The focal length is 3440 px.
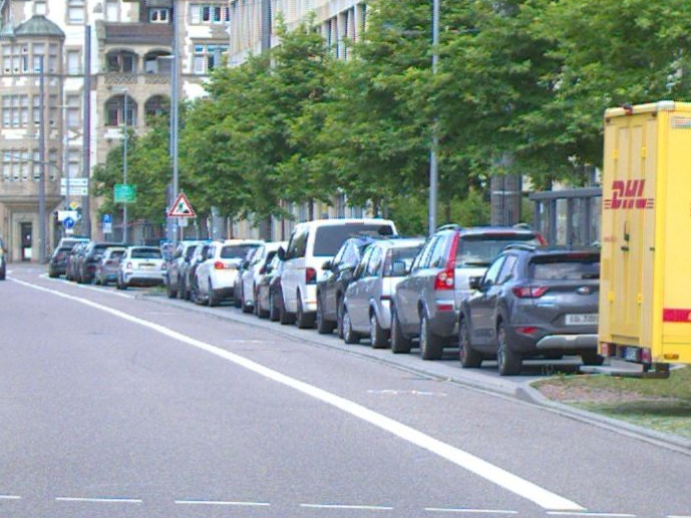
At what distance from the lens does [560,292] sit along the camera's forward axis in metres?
39.4

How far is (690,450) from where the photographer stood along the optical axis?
22143mm

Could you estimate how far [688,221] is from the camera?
101 ft

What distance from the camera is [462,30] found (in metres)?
64.8

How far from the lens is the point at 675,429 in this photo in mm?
24102

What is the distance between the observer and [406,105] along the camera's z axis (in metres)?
74.1

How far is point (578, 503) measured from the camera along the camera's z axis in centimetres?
1765

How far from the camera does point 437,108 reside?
7404cm

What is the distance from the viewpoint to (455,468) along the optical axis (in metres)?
19.8
